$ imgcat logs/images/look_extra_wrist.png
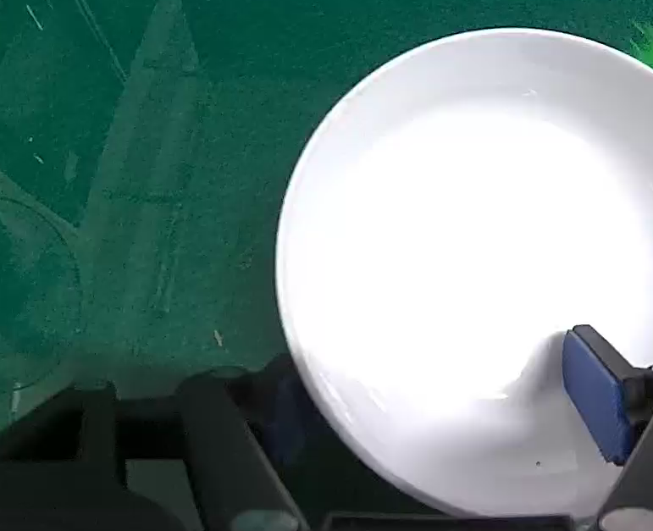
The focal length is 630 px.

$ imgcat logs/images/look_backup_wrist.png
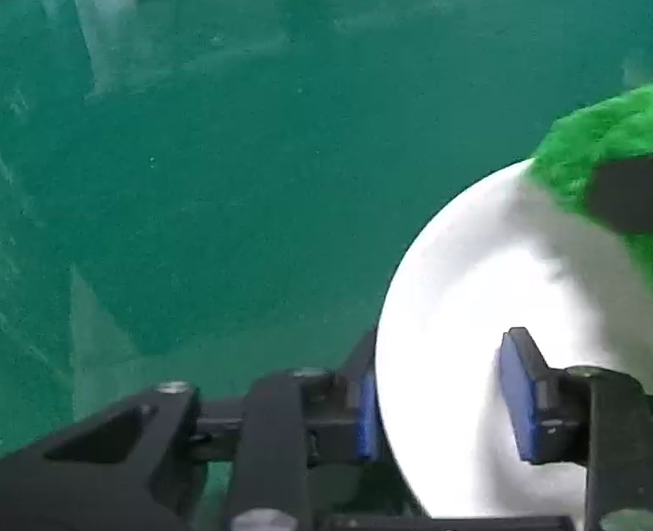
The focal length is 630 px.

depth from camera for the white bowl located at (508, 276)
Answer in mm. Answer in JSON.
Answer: {"answer_mm": 155}
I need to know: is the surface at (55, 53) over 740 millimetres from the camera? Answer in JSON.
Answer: {"answer": false}
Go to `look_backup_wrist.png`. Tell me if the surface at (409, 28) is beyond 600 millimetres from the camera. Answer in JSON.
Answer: {"answer": false}
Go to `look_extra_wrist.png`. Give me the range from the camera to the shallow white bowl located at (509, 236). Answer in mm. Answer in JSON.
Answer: {"answer_mm": 146}
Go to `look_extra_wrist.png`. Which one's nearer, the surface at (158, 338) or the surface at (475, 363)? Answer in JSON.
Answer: {"answer": "surface at (475, 363)"}
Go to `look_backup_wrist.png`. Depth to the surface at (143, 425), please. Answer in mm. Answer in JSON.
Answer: {"answer_mm": 94}
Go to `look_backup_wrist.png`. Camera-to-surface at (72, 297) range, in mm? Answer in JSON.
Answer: {"answer_mm": 221}
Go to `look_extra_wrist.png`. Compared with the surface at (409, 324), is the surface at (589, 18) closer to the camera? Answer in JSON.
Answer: {"answer": false}
